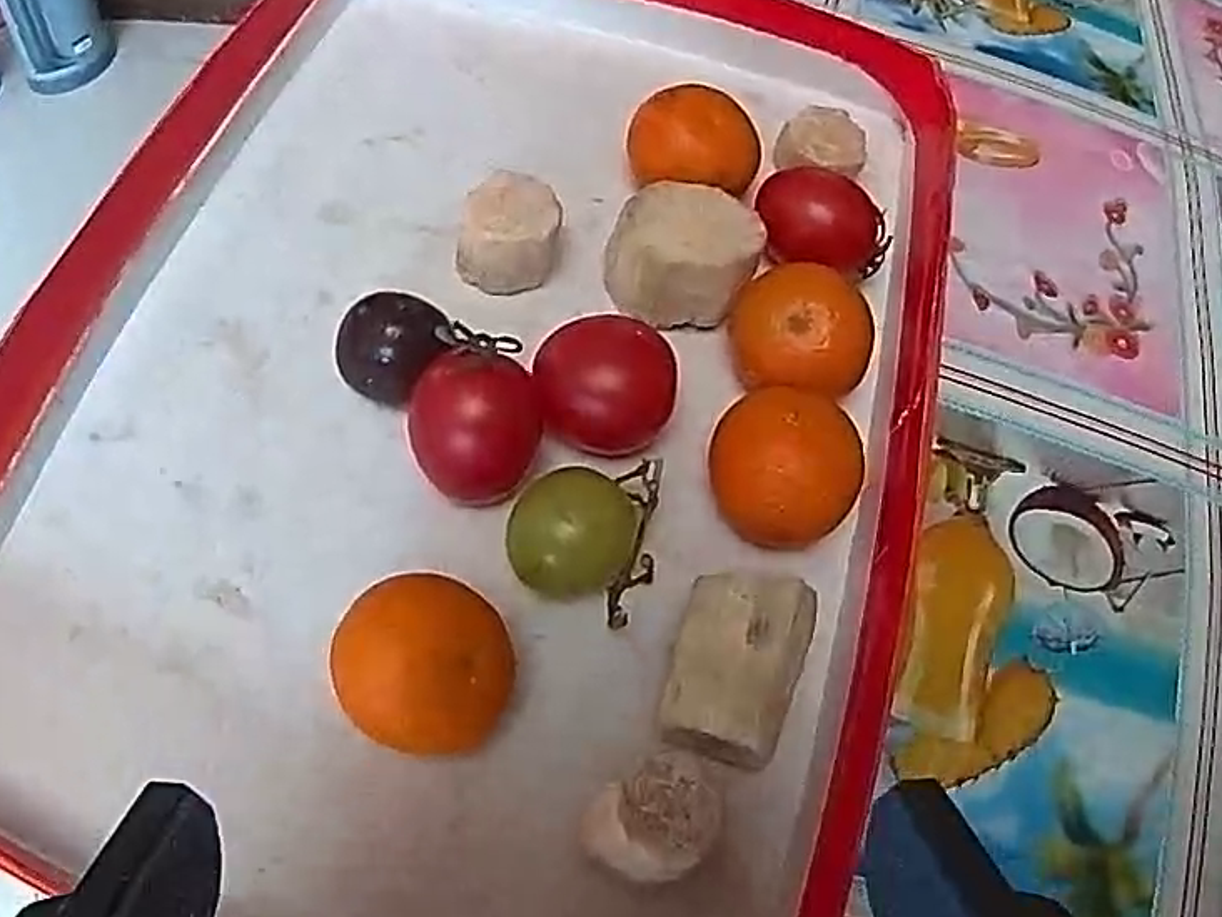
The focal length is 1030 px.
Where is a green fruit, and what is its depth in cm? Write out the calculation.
Position in the image: (576, 520)
Edge pixels: (506, 531), (638, 531)
Apparent size = 638 - 506 = 132 px
Real size ≈ 2.7 cm
Depth = focal length * real size / apparent size = 1030 * 2.7 / 132 = 21.1 cm
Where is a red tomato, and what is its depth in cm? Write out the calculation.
Position in the image: (605, 369)
Edge pixels: (591, 315), (626, 455)
Apparent size = sqrt((626 - 591)^2 + (455 - 315)^2) = 144 px
Real size ≈ 3.2 cm
Depth = focal length * real size / apparent size = 1030 * 3.2 / 144 = 22.9 cm
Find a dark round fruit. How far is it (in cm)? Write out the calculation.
Position in the image: (383, 346)
Edge pixels: (353, 388), (421, 297)
Apparent size = sqrt((421 - 353)^2 + (388 - 297)^2) = 114 px
Real size ≈ 2.6 cm
Depth = focal length * real size / apparent size = 1030 * 2.6 / 114 = 23.5 cm
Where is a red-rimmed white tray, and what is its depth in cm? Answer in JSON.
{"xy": [122, 565], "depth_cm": 22.0}
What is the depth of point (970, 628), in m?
0.227
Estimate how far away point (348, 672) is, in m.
0.187
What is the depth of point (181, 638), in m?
0.213
